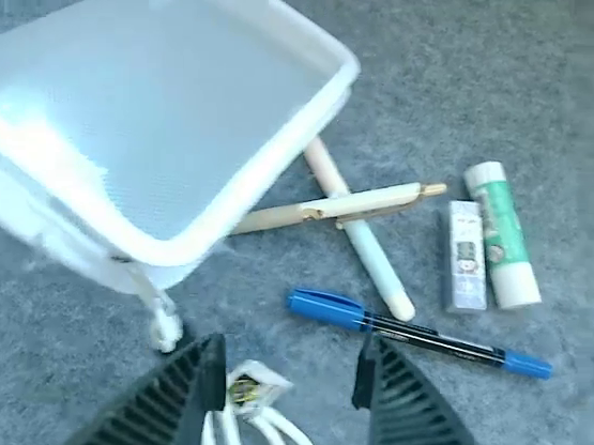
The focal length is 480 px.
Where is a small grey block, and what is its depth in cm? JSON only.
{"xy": [465, 257], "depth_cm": 25.5}
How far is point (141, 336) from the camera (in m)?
0.259
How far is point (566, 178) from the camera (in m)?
0.285
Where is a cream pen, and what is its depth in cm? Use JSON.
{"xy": [338, 206], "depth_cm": 26.0}
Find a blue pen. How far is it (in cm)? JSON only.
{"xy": [413, 334], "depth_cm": 24.9}
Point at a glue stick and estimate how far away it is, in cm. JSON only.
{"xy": [498, 232], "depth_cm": 25.8}
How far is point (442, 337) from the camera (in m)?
0.250
